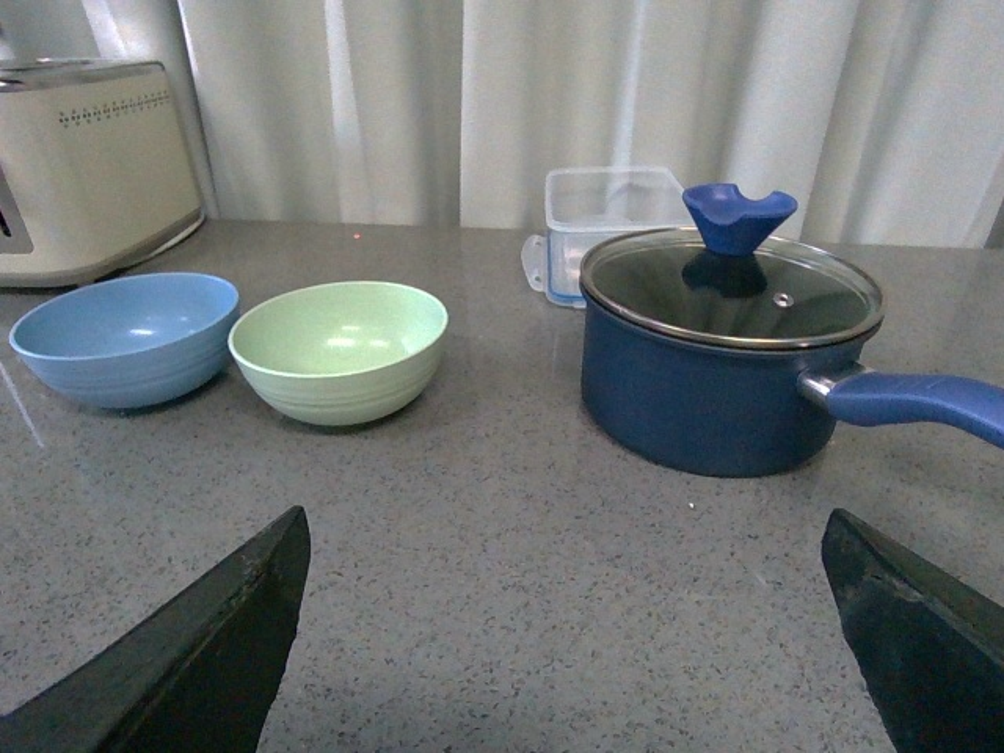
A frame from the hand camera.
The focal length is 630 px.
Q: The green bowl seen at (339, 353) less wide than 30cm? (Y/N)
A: Y
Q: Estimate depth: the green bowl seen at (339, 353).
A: 44.2cm
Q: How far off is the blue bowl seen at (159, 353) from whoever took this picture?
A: 36.7cm
